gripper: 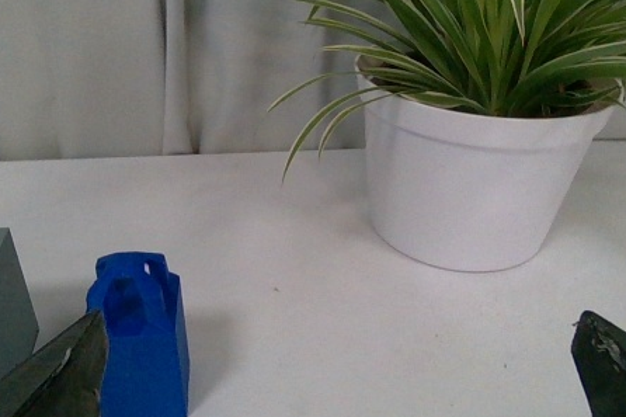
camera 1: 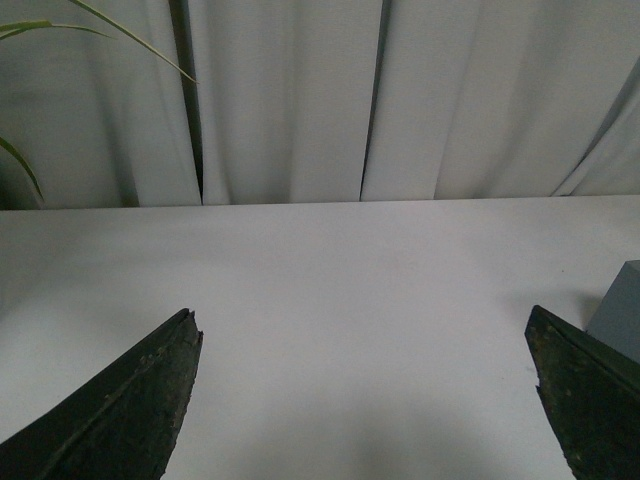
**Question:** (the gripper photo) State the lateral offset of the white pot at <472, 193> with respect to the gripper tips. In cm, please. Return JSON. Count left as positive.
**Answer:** {"left_cm": -11.8}

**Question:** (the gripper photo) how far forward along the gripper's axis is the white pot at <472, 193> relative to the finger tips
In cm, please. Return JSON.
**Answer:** {"estimate_cm": 25.0}

